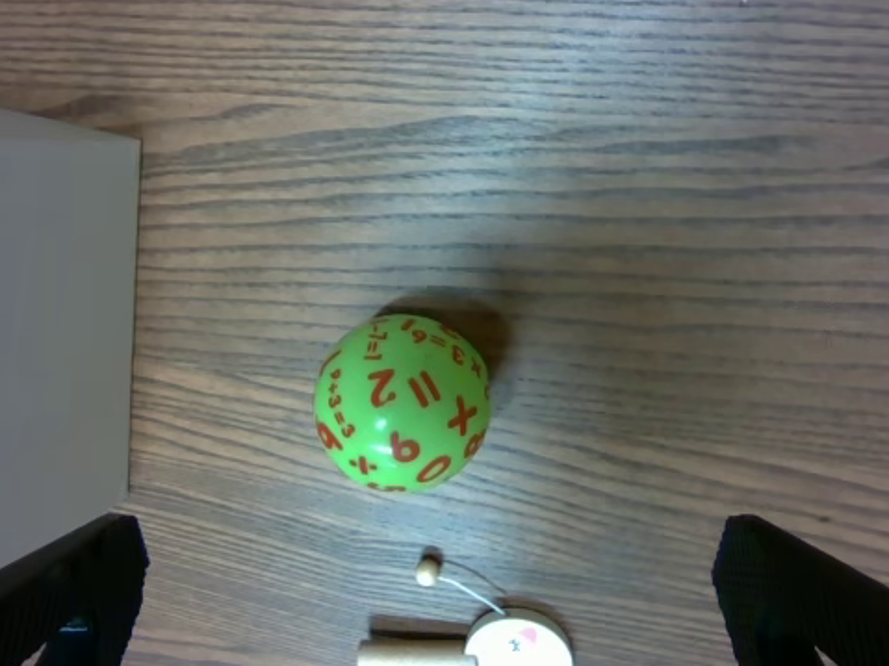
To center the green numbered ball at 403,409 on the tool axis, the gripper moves 6 mm left and 33 mm down.
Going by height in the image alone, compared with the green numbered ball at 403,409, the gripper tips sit lower.
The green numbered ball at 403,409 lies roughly 100 mm from the fingertips.
